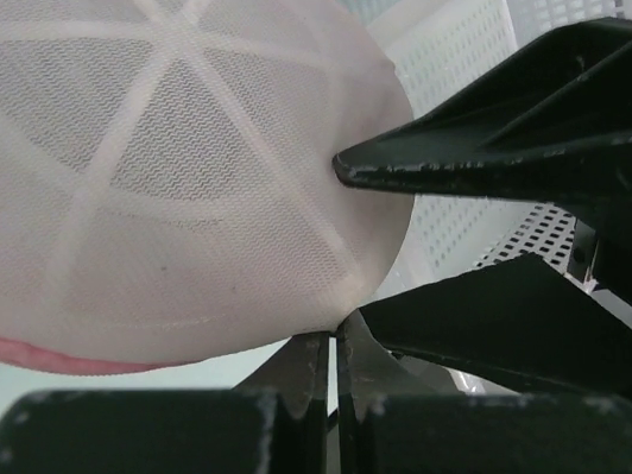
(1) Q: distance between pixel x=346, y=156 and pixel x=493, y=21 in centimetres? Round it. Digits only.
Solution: 39
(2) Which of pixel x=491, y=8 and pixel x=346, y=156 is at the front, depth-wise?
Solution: pixel x=346, y=156
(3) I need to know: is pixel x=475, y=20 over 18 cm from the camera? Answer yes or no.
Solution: yes
